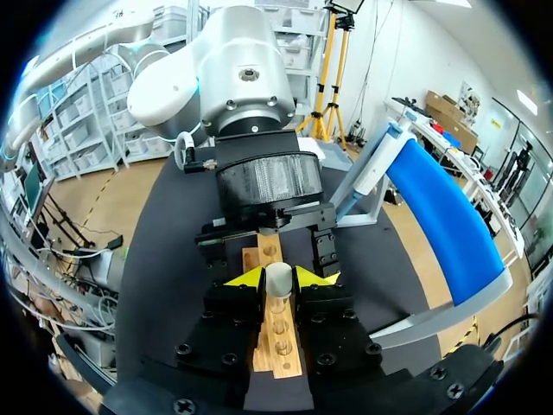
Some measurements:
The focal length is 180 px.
From the camera, how far is the tube at pixel (276, 304)?
roughly 21.8cm
Measure the straight-line distance from the spot at pixel (208, 182) to the spot at pixel (282, 206).
roughly 46.4cm
How far away from the viewer does the pipette at pixel (369, 172) sit?
roughly 24.1cm
So which is further, the spot at pixel (282, 206) or the spot at pixel (153, 235)?
the spot at pixel (153, 235)
Estimate the distance from the camera to the spot at pixel (169, 309).
roughly 25.7cm
